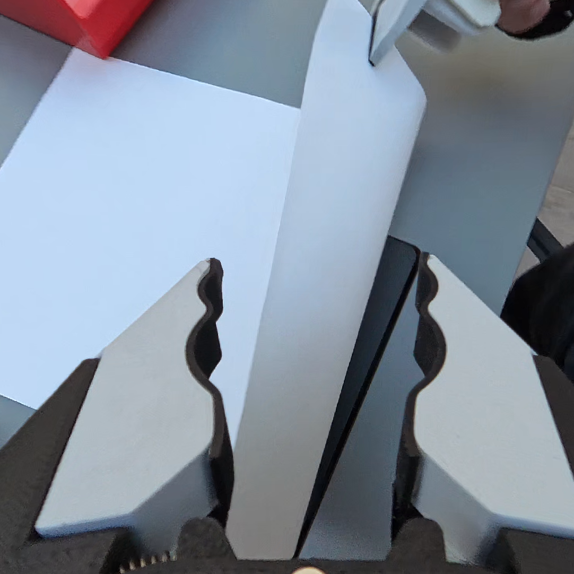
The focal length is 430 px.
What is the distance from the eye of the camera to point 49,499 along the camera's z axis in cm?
6.7

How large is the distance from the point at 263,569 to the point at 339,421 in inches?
9.18

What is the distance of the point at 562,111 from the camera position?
0.314m

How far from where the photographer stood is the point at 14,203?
1.177ft

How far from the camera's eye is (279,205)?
0.327 meters

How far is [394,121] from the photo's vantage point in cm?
25.0

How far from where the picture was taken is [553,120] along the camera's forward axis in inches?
12.31

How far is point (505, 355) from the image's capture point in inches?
3.41

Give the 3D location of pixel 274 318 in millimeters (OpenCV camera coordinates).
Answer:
(-4, 15, 204)

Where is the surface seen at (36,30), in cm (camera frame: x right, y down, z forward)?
(-21.9, -22.9, 40.9)

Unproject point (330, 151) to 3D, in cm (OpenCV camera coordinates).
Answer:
(2.4, -6.9, 22.0)

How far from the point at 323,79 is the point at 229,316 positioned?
0.539ft

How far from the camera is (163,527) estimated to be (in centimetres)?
6.7

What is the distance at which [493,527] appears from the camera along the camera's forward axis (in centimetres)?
5.8
